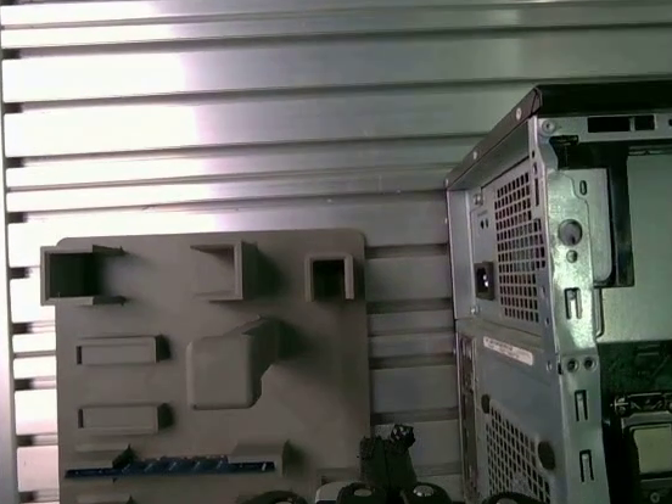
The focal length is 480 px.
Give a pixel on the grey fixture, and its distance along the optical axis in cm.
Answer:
(308,373), 33.7 cm

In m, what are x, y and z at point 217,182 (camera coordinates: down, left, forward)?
(-0.050, 0.085, 0.353)

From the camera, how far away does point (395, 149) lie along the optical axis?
35.2 centimetres

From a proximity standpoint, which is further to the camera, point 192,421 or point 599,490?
point 192,421

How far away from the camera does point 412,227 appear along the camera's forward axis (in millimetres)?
348

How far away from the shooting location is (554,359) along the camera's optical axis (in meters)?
0.176

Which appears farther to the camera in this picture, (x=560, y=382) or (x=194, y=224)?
(x=194, y=224)

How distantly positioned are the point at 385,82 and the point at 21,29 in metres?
0.269

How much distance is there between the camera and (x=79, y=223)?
353 millimetres

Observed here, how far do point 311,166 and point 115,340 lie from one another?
7.11 inches

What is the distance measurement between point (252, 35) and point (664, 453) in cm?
41.5

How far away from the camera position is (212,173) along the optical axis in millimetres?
353

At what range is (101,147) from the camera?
0.356 meters

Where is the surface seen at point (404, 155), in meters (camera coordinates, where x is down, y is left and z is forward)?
(-0.070, -0.050, 0.352)

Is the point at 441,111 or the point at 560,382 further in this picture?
the point at 441,111

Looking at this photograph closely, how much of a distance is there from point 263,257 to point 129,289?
0.316 ft

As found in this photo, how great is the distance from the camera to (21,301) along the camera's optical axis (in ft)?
1.148

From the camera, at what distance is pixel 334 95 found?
35.5 cm
